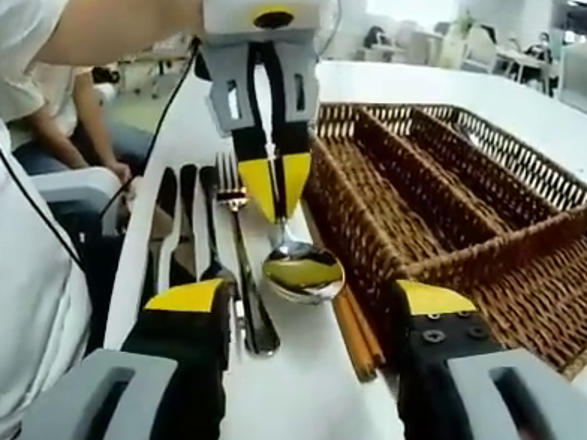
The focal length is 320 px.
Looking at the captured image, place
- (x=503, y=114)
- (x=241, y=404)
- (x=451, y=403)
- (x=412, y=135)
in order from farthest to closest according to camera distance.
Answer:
(x=503, y=114) > (x=412, y=135) > (x=241, y=404) > (x=451, y=403)

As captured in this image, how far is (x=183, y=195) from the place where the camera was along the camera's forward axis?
278 mm

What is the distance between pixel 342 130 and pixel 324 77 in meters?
0.368

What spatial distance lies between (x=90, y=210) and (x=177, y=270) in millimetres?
327

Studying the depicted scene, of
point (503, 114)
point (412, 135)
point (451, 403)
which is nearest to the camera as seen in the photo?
point (451, 403)

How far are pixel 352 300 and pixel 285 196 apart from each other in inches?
3.25

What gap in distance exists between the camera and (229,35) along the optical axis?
170 mm

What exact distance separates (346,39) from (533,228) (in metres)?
4.374

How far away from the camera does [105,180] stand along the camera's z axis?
0.438 meters

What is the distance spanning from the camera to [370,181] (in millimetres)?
306

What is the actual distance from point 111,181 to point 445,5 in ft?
16.842

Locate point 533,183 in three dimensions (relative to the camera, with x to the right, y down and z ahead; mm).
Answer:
(272, -26, 285)

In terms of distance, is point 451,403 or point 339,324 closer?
point 451,403

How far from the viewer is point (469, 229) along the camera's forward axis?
0.680 feet

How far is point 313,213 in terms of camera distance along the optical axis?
267 mm

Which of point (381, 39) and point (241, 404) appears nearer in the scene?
point (241, 404)

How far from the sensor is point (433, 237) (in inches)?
9.47

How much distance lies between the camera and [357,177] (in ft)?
1.022

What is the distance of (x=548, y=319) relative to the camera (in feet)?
0.543

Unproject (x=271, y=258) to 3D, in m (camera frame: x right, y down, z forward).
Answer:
(-0.012, 0.022, 0.178)

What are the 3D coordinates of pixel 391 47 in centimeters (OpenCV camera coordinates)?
(135.4, -230.7, 370.5)

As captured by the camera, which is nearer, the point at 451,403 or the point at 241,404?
the point at 451,403

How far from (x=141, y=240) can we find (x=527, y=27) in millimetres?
6122
